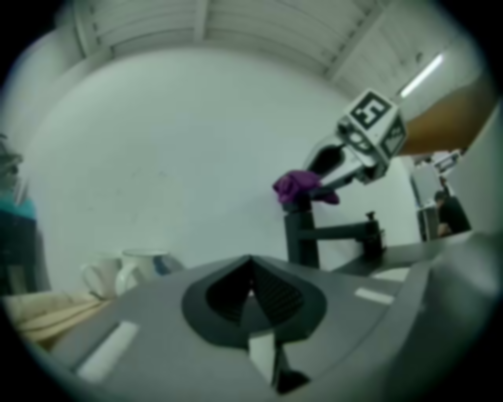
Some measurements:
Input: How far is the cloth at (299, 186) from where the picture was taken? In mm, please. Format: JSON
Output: {"value_mm": 179}
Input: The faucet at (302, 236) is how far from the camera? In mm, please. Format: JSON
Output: {"value_mm": 176}
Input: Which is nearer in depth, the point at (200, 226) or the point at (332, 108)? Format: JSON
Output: {"value": "point at (200, 226)"}
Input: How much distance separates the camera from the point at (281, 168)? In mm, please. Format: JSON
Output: {"value_mm": 302}
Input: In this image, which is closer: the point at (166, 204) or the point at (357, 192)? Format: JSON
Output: {"value": "point at (166, 204)"}
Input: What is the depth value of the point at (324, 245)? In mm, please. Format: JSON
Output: {"value_mm": 275}
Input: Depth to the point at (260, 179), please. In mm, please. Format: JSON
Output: {"value_mm": 277}
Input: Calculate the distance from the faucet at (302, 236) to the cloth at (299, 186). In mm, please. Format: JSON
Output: {"value_mm": 81}
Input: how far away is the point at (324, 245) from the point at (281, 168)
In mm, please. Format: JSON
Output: {"value_mm": 239}
